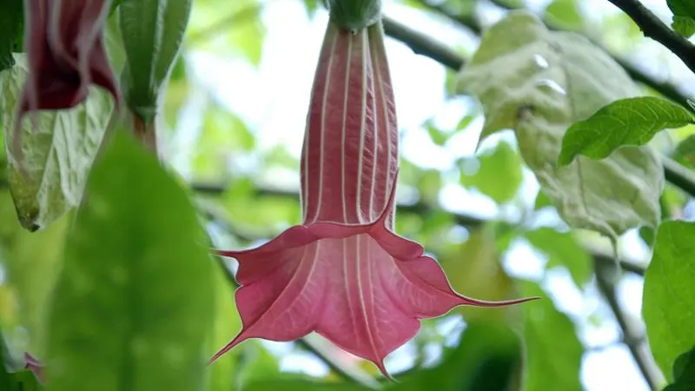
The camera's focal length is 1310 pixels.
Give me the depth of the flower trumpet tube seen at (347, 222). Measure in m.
Approximately 0.641 meters
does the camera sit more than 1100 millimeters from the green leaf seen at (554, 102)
No
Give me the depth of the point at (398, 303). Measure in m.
Approximately 0.645 meters
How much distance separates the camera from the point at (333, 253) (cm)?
Approximately 65.8 centimeters
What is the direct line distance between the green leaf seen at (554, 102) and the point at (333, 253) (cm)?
Approximately 16.3 centimeters
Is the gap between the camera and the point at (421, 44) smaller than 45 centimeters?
No
